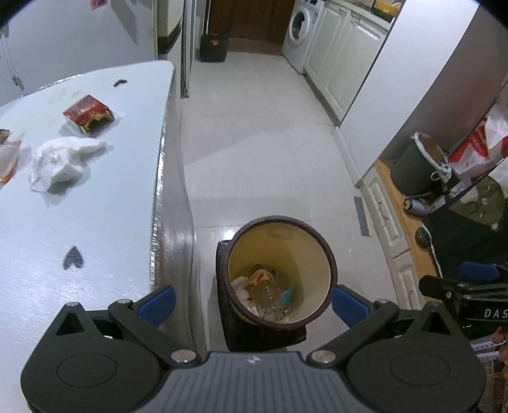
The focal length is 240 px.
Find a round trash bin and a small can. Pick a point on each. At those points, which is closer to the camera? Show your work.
Round trash bin: at (284, 244), depth ~ 62.6 cm
Small can: at (413, 207), depth ~ 95.0 cm
Compare the depths: 62.6 < 95.0
Closer: round trash bin
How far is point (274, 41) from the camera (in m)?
2.211
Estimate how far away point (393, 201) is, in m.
1.054
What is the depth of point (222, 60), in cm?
180.1
